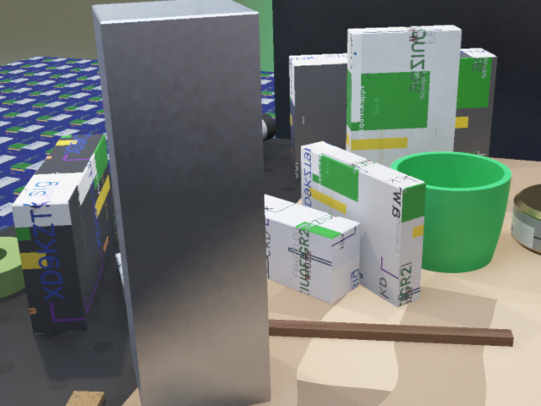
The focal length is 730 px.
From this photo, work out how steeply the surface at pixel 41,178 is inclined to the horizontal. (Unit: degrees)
0
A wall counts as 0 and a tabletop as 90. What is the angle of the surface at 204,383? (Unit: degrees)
0
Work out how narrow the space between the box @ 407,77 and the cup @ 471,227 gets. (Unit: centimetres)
3.8
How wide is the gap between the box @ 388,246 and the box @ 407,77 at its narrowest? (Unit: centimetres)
6.4
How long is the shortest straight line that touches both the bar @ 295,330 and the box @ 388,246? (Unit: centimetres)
3.1
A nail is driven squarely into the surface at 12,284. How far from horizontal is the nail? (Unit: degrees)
0
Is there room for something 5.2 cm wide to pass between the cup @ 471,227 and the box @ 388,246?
no
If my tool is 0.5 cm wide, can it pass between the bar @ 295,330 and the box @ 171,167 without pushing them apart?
yes
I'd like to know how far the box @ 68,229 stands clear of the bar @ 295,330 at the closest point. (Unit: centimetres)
11.0
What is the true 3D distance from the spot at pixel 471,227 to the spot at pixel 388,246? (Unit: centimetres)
7.2
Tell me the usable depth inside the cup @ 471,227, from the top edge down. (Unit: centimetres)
6.0
